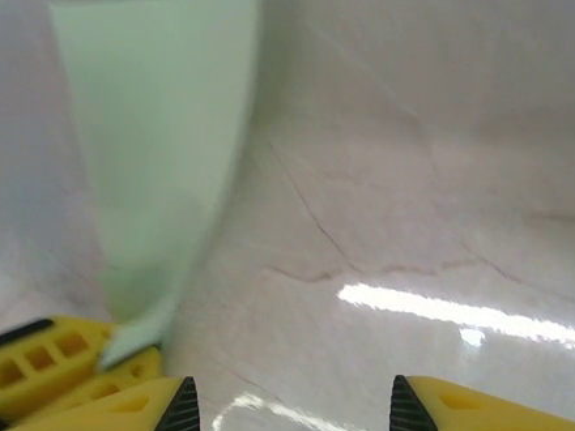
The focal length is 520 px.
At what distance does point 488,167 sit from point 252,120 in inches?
2.60

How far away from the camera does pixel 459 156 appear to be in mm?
117

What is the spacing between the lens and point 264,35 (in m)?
0.14

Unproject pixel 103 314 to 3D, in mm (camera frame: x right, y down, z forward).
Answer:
(-83, 44, 230)

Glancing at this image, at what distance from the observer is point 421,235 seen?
129 millimetres

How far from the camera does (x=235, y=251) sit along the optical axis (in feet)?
0.55

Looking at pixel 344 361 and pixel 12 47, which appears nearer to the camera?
pixel 344 361

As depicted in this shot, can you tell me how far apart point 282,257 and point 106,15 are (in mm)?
99

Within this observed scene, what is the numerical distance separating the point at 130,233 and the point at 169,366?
0.06 metres

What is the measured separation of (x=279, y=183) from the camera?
149 mm

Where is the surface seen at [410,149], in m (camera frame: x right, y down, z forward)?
(0.030, -0.016, 0.123)

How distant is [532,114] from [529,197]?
18 millimetres

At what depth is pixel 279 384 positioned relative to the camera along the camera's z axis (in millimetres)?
178

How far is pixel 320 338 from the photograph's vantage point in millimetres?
159

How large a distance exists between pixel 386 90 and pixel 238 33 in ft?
0.15

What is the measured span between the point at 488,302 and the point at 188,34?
0.11 m

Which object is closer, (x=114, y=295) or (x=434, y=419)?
(x=434, y=419)

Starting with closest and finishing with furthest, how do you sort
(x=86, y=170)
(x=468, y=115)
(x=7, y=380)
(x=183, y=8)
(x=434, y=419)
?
(x=434, y=419), (x=468, y=115), (x=183, y=8), (x=7, y=380), (x=86, y=170)

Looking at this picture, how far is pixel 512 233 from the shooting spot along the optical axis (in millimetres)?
115

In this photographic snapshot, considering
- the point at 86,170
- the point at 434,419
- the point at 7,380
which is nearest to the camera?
the point at 434,419

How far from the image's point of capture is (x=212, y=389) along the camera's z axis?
0.20 m

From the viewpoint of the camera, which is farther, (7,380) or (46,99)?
(46,99)

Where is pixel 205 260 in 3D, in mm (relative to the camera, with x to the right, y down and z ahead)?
(-28, 16, 178)
